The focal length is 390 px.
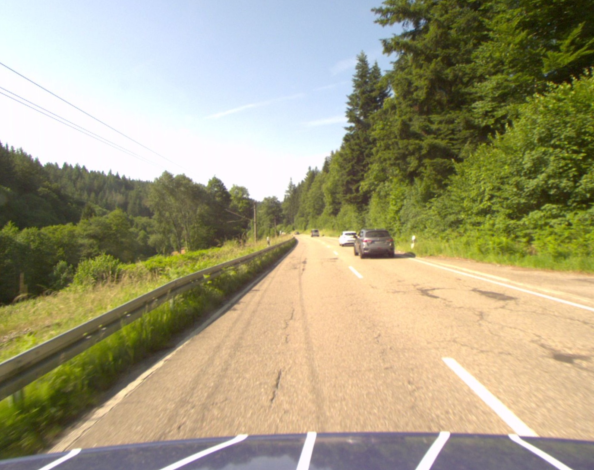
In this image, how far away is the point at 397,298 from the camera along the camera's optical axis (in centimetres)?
943

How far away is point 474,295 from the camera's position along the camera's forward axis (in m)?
9.34

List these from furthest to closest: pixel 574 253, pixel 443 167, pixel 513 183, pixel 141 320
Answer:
pixel 443 167 > pixel 513 183 > pixel 574 253 > pixel 141 320

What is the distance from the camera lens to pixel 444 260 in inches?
729

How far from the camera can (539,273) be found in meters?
13.1

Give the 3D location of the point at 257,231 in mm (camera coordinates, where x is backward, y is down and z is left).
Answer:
(-51355, -464, 5066)

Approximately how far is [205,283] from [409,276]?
7541 mm

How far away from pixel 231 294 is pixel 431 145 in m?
19.3

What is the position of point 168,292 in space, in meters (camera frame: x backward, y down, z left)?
(-8.56, 1.22, 2.74)

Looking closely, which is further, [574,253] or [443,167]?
[443,167]

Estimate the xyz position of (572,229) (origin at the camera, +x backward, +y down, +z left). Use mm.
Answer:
(-14317, -199, -10358)

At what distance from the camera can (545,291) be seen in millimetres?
9347

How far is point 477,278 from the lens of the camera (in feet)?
41.0

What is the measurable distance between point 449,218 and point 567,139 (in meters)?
9.09

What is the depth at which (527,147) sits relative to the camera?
654 inches

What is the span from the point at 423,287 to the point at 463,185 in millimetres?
13151

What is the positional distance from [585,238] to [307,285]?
10009 millimetres

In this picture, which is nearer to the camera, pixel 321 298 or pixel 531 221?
pixel 321 298

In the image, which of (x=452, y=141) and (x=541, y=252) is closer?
(x=541, y=252)

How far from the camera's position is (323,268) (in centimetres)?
1723

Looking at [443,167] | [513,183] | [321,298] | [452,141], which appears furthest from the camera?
[452,141]

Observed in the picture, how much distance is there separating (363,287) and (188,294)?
197 inches

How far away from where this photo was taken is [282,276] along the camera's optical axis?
15.0m
